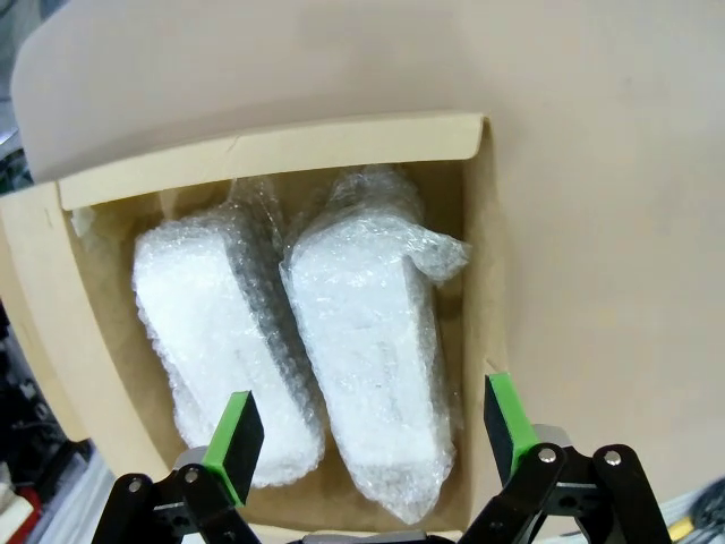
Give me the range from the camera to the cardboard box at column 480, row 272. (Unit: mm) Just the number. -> 170
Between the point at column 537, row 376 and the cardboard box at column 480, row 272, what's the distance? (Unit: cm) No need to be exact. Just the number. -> 14
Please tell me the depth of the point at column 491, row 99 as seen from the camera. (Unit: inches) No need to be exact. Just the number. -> 8
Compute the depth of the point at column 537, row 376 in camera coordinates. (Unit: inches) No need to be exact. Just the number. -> 11
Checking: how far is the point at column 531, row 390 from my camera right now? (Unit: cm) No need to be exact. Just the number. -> 27
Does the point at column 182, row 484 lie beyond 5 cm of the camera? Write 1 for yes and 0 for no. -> 1
